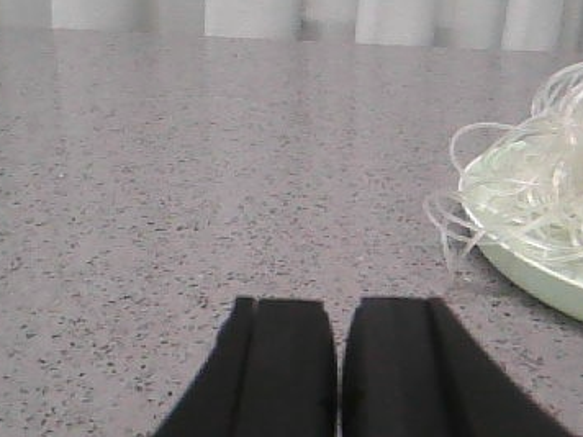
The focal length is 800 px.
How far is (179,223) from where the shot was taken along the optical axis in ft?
1.188

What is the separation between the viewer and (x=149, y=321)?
29.0 centimetres

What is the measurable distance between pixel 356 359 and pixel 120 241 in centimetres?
25.5

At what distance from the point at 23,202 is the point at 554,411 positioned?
250 mm

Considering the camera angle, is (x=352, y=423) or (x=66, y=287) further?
(x=66, y=287)

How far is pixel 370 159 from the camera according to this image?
43.8 cm

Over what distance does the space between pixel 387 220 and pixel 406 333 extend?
0.866 ft

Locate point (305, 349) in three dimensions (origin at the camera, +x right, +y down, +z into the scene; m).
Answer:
(0.002, 0.016, 0.102)

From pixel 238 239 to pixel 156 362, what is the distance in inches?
3.57

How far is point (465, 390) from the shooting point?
0.290ft

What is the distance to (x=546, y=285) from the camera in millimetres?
292

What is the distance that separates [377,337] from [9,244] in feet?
0.876

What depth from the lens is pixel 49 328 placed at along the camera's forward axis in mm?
286

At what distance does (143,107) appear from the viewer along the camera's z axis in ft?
1.672

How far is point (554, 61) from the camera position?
658mm

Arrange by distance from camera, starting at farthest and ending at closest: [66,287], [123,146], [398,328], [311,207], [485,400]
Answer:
[123,146]
[311,207]
[66,287]
[398,328]
[485,400]

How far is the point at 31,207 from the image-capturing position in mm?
375

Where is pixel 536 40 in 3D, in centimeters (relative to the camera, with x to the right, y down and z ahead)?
(21.4, -15.6, 68.5)

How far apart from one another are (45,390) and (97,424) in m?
0.025

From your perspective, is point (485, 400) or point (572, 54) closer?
point (485, 400)

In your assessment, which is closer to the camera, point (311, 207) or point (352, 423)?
point (352, 423)

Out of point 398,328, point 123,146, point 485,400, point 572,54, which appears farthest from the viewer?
point 572,54

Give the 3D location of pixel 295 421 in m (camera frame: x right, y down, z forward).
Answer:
(0.001, 0.022, 0.088)
